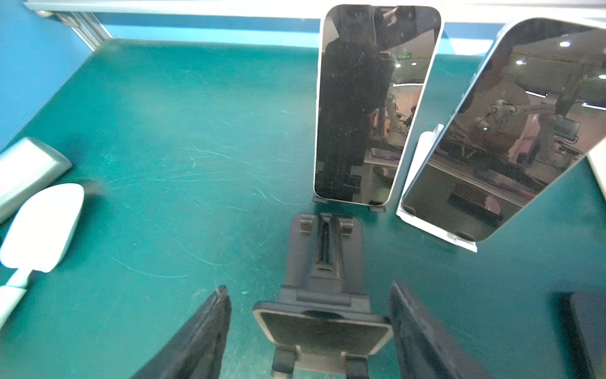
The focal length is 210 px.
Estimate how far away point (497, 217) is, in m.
0.16
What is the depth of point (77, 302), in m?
0.20
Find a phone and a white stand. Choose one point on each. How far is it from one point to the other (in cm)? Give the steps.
Phone: at (379, 42), depth ≈ 12.9 cm
White stand: at (445, 234), depth ≈ 19.2 cm
Offset across the image ≈ 15.0 cm
Depth offset = 19.2 − 12.9 = 6.3 cm
Straight-line distance = √(offset across the image² + depth offset²) = √(15.0² + 6.3²) = 16.3 cm
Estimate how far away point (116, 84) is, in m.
0.34
